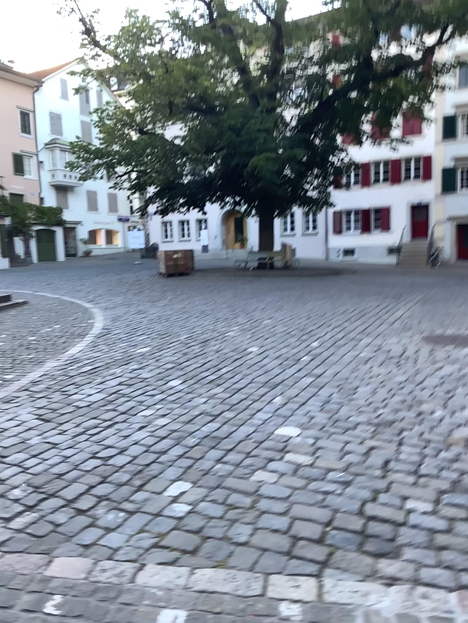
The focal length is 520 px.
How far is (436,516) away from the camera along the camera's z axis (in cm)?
249

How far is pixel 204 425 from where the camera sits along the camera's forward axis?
3.77m

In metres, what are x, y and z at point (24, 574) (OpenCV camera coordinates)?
(-0.86, 1.11, 2.13)

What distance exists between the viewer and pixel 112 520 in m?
2.54

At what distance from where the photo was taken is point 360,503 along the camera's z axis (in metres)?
2.63

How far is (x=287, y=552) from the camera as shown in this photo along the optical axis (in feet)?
7.31

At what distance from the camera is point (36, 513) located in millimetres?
2627

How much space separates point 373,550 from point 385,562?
8 centimetres

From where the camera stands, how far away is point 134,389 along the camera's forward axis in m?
4.62

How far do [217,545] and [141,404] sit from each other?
6.83 ft

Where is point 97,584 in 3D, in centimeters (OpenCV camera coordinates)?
(-54, 111, 206)

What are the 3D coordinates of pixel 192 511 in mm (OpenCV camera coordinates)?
(-204, 1042, 2609)

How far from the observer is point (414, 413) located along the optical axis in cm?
381

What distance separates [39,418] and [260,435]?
5.59 ft

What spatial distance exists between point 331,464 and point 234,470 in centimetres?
58

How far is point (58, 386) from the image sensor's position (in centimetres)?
469
